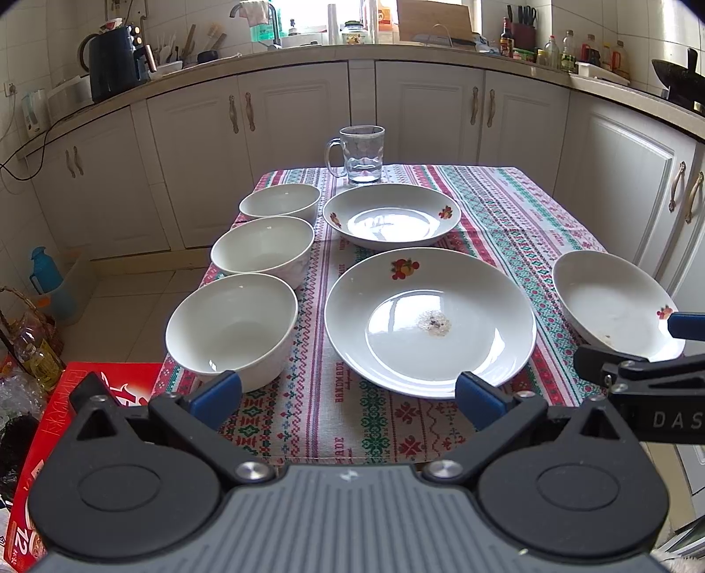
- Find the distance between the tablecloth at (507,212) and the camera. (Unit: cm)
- 47.1 centimetres.
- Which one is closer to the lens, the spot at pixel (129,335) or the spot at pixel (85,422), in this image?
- The spot at pixel (85,422).
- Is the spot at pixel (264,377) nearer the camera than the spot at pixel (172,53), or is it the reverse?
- The spot at pixel (264,377).
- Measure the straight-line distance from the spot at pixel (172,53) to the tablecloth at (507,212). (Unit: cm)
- 157.2 centimetres.
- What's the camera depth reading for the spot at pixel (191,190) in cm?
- 113.3 centimetres.
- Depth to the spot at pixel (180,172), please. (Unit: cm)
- 107.9 centimetres.
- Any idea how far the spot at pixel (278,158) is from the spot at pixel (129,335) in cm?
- 87.3 centimetres.
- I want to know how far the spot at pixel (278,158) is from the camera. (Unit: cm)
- 107.6 centimetres.
